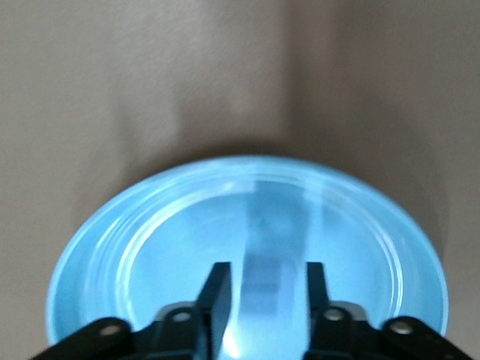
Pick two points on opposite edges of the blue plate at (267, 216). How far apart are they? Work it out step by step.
Physical span ≈ 17.2 cm
Edge pixels: (57, 265), (440, 265)
Span in the image = 440 - 57 = 383 px
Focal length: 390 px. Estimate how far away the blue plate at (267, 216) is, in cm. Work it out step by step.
Depth = focal length * physical span / span in the image = 390 * 17.2 / 383 = 17.5 cm
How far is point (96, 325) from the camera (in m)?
0.11
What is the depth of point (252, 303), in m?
0.21
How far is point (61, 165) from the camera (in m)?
0.18
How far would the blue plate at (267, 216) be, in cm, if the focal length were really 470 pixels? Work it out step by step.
Depth = focal length * physical span / span in the image = 470 * 17.2 / 383 = 21.1 cm
